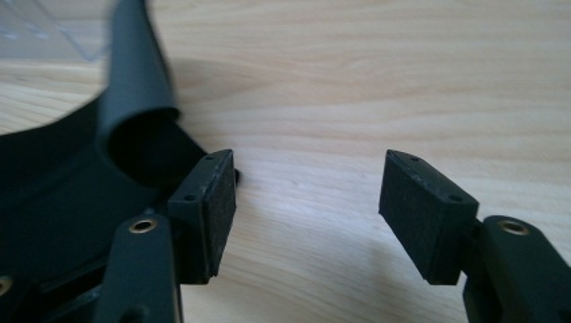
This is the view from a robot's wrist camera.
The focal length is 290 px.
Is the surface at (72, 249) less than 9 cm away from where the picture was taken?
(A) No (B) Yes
(A)
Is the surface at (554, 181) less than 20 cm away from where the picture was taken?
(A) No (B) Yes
(B)
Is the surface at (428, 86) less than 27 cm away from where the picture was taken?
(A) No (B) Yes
(B)
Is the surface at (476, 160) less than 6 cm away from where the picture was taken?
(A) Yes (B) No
(B)
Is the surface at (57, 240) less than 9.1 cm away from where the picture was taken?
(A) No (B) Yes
(A)
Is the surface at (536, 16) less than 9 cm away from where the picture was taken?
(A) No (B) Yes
(A)
